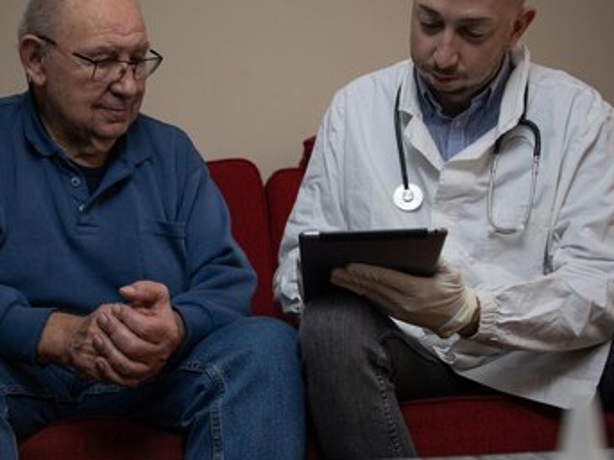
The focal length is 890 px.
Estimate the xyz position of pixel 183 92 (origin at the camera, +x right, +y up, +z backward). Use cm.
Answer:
(-33, 37, -241)

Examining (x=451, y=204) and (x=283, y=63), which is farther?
(x=283, y=63)

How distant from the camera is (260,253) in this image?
6.73 feet

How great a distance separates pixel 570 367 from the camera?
1.56 meters

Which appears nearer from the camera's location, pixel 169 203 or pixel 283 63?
pixel 169 203

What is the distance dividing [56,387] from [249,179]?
2.72 ft

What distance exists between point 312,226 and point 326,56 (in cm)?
83

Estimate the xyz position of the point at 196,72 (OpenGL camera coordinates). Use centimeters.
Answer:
(-30, 42, -241)

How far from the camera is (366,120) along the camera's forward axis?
181cm

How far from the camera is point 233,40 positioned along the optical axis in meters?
2.43

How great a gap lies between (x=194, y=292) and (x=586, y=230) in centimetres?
70

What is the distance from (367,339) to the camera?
1454 millimetres

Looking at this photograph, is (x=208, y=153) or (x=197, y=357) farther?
(x=208, y=153)

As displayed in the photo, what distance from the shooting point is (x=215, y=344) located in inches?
57.6

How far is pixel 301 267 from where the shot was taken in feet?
4.78

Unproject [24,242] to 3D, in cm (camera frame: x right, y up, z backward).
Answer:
(-49, -2, -152)

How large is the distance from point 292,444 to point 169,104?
1.27 m

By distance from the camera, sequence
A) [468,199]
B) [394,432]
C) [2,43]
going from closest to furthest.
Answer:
[394,432], [468,199], [2,43]

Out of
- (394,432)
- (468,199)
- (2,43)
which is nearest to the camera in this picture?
(394,432)

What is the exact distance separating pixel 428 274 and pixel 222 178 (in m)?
0.79

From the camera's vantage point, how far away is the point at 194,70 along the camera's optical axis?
241 cm

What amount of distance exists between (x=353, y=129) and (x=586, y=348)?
1.97 feet

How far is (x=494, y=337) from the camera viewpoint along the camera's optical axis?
1503 mm
